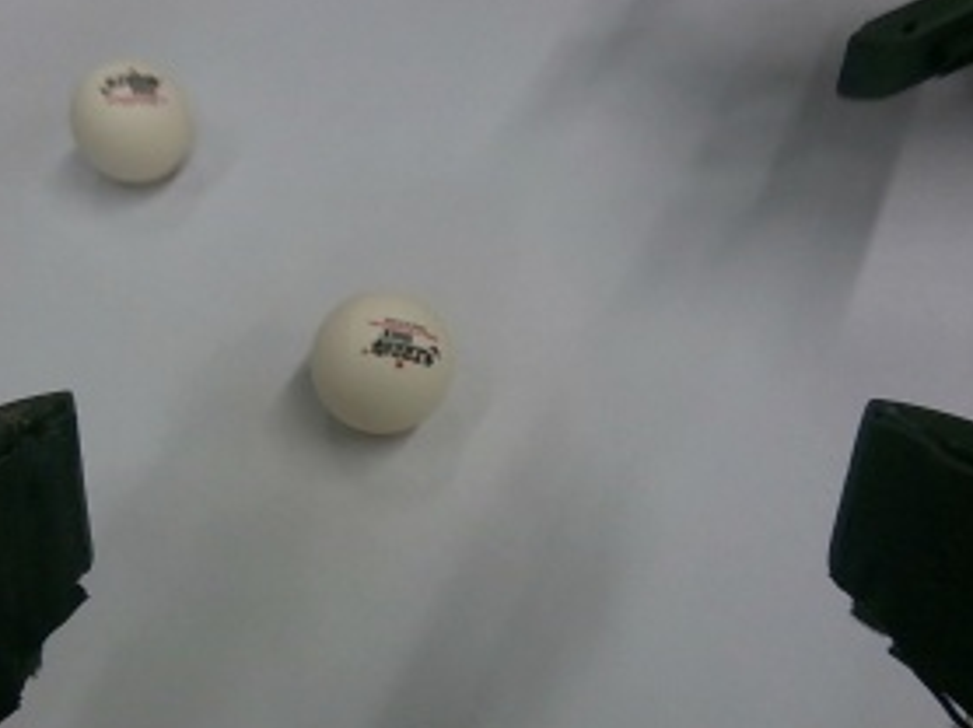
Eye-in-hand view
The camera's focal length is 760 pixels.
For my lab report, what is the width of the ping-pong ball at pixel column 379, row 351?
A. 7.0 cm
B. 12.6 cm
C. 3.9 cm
C
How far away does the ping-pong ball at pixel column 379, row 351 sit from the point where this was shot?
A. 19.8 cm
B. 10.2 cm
A
